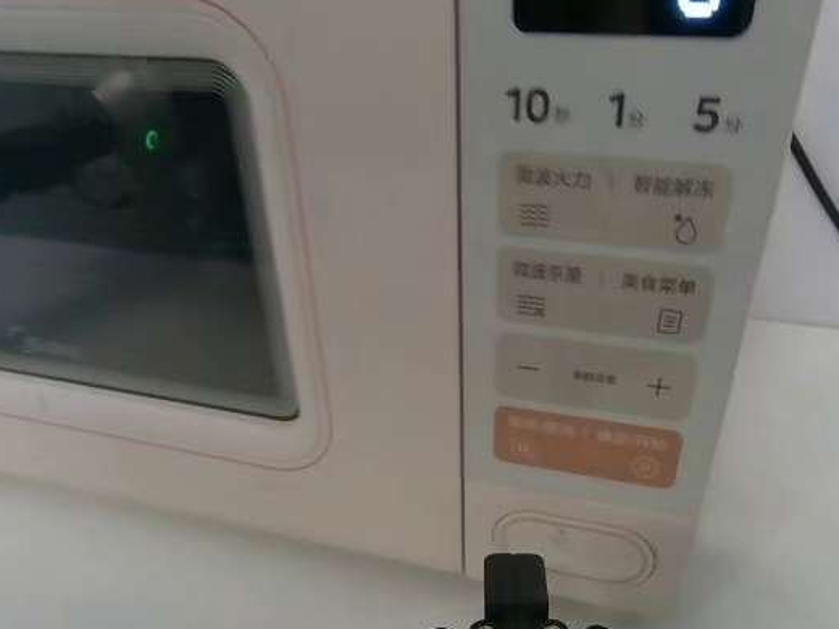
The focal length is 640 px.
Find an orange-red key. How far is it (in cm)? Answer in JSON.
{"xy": [589, 442], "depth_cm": 20.5}
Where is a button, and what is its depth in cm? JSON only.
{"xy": [575, 547], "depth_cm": 23.1}
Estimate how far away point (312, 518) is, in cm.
26.4
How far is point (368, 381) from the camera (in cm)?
21.8
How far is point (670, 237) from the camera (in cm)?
16.6
